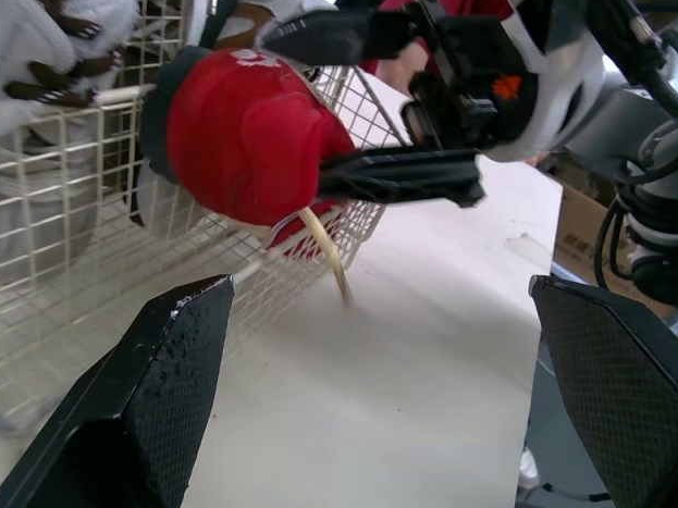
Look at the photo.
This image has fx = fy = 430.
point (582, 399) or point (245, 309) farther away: point (245, 309)
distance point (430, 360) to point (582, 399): 22.2 cm
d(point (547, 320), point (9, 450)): 20.5 cm
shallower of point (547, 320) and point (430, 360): point (547, 320)
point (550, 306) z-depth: 9.1 cm
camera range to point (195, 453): 7.5 cm
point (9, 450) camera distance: 17.1 cm
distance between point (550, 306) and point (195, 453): 7.6 cm
